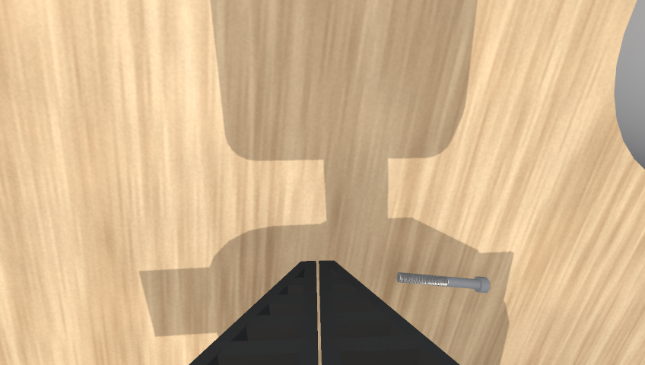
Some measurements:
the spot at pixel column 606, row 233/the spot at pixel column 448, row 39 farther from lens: The spot at pixel column 606, row 233
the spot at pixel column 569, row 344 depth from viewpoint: 0.122 metres
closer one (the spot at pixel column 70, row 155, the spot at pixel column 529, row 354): The spot at pixel column 70, row 155
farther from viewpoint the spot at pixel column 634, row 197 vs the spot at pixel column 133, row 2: The spot at pixel column 634, row 197
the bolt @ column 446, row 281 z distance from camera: 0.103 metres
